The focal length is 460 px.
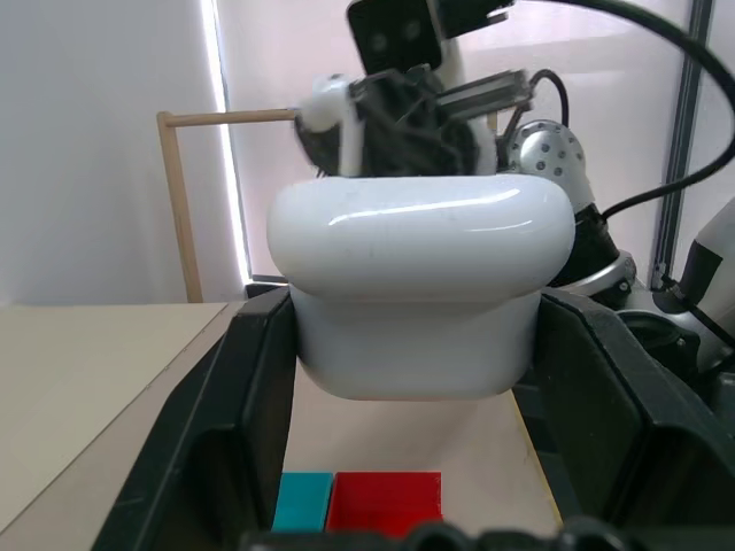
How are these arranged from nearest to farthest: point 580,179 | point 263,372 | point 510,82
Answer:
point 263,372 < point 510,82 < point 580,179

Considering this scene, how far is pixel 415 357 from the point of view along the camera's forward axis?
90 mm

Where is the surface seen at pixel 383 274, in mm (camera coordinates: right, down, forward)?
(3, -1, 76)

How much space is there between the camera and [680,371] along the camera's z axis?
30.9 centimetres

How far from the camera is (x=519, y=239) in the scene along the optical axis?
0.073 metres

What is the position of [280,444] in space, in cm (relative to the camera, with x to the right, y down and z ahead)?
(-1.5, 2.9, 7.9)

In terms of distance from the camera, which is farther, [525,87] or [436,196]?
[525,87]

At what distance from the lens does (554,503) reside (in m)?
0.303

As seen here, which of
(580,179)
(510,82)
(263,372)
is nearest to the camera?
(263,372)

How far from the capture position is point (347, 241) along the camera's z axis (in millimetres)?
75

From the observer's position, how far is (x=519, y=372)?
91mm

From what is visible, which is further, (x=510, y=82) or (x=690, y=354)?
(x=690, y=354)

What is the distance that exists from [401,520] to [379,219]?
0.276 meters

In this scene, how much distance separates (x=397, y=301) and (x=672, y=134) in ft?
4.143

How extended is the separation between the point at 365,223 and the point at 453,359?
0.111 ft

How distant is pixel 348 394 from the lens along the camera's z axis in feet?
0.310

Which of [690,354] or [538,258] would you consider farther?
[690,354]

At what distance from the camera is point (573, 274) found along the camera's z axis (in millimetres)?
310

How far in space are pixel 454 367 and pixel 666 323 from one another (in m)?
0.285

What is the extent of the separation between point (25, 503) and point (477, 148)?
39.9 cm

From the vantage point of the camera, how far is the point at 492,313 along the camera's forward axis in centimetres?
8.5

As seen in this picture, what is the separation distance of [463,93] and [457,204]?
0.110 metres

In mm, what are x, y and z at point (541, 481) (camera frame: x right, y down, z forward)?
(126, 147, 322)
